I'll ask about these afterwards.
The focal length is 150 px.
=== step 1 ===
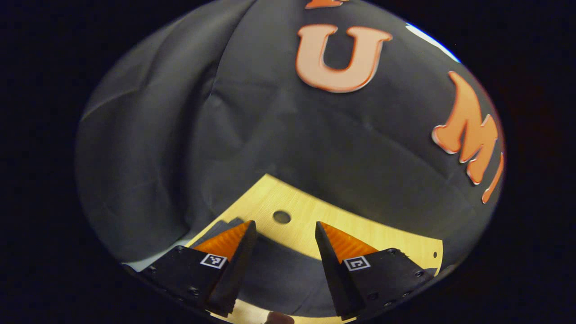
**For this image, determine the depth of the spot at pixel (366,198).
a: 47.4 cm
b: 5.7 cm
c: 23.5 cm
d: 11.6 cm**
a

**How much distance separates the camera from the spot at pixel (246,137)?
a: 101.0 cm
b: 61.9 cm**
b

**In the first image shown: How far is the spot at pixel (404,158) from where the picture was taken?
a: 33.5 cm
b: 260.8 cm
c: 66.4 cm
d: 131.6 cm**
a

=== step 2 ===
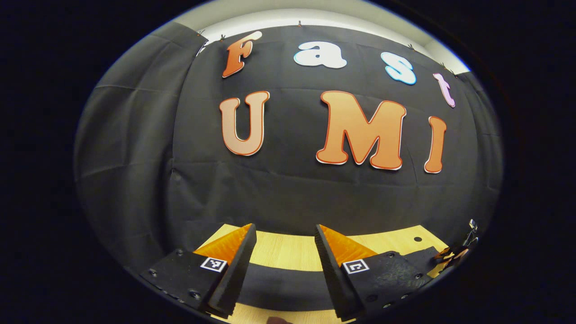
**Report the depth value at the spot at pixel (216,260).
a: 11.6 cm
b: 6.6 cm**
b

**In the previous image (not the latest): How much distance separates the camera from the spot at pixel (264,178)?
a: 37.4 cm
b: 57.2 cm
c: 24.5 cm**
b

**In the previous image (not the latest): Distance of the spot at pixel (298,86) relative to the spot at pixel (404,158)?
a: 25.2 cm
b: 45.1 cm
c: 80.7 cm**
b

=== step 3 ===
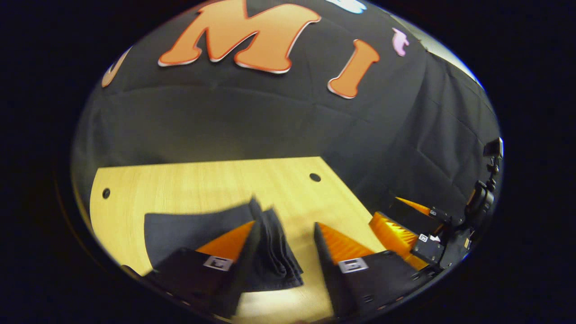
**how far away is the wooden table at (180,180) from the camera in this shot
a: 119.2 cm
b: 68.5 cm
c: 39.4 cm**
c

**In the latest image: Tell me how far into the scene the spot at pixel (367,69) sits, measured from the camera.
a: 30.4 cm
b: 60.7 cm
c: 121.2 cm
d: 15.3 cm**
a

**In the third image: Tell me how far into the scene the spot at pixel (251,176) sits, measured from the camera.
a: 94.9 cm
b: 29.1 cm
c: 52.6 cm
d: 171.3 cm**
c

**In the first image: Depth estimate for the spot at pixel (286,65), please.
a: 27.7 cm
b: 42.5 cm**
b

